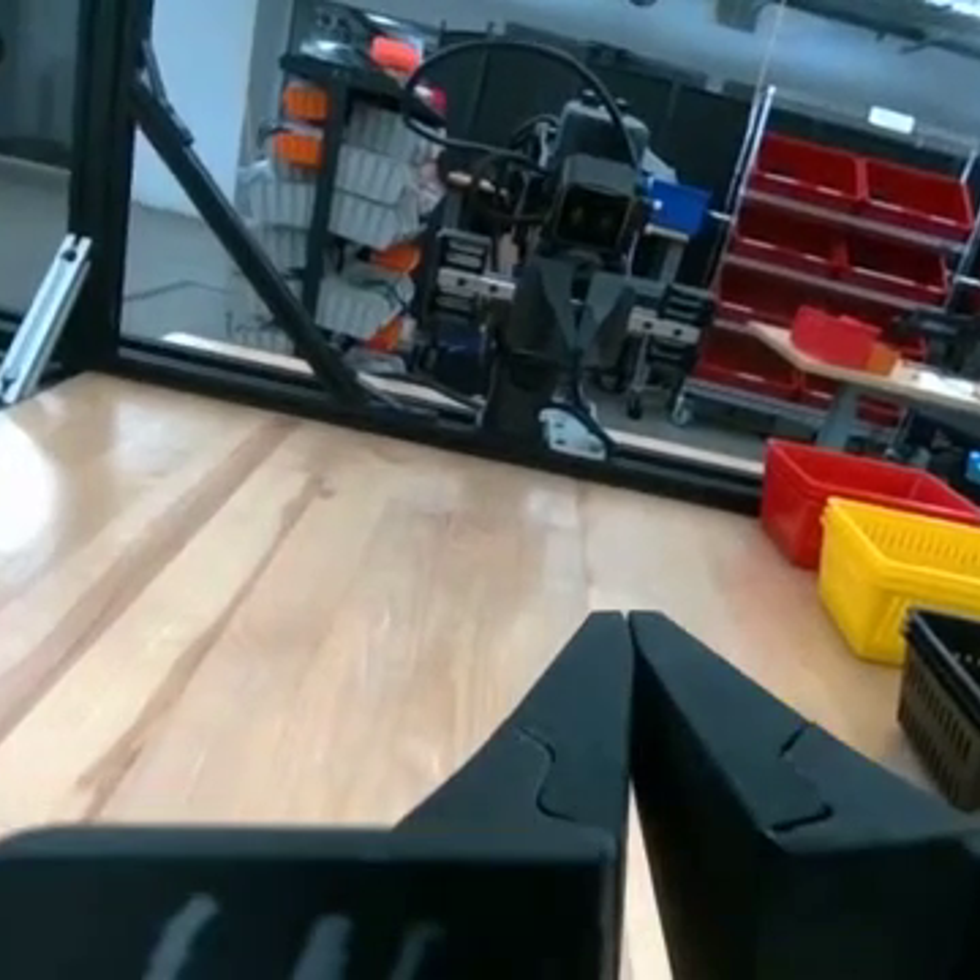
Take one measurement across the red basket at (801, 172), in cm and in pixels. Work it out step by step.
True size ~ 52.2 cm
Edge pixels: (757, 159), (864, 188)
Size in pixels = sqrt((864 - 757)**2 + (188 - 159)**2) = 111 px
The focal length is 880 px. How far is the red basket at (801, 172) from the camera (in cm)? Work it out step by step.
Distance = focal length * true size / size in pixels = 880 * 52.2 / 111 = 413.8 cm
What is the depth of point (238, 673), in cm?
38.6
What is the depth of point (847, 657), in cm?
54.5
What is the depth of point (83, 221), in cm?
67.7
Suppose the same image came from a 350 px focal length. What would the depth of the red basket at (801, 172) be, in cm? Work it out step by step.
Distance = focal length * true size / size in pixels = 350 * 52.2 / 111 = 164.6 cm
